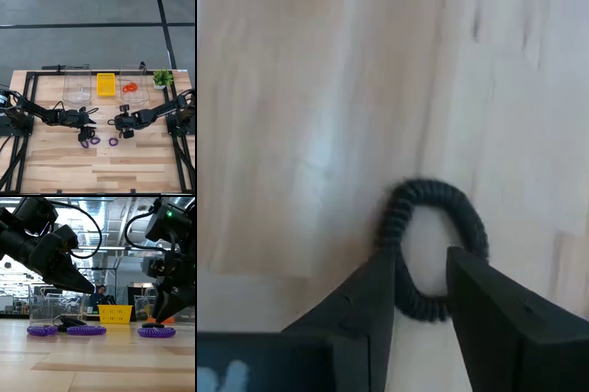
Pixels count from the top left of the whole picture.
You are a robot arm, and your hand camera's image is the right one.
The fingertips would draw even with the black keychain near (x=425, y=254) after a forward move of 0.021 m.
